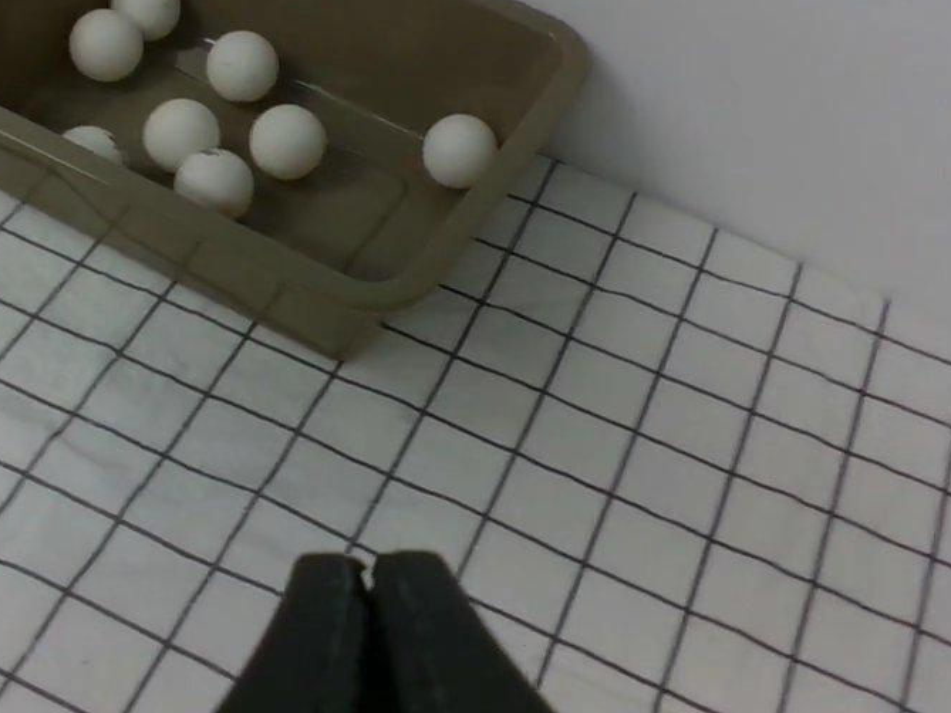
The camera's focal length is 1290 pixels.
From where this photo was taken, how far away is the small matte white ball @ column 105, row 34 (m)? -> The small matte white ball @ column 105, row 34 sits about 0.658 metres away.
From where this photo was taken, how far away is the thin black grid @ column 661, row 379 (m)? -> The thin black grid @ column 661, row 379 sits about 0.627 metres away.
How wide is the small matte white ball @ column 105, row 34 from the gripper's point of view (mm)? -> Around 37 millimetres across.
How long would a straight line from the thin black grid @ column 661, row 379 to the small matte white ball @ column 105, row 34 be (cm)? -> About 32.7 centimetres apart.
